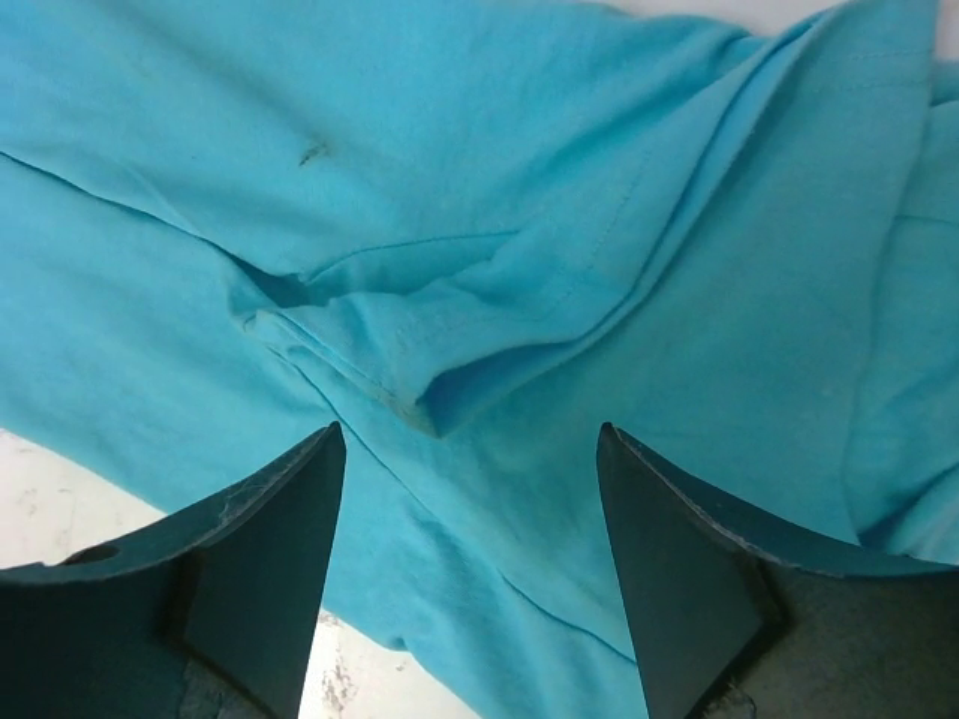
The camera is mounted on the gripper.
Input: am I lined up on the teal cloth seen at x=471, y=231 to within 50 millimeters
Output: Yes.
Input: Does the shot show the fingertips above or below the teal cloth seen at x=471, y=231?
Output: Below.
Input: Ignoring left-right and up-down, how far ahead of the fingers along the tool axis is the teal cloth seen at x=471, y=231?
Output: Approximately 6.0 centimeters.
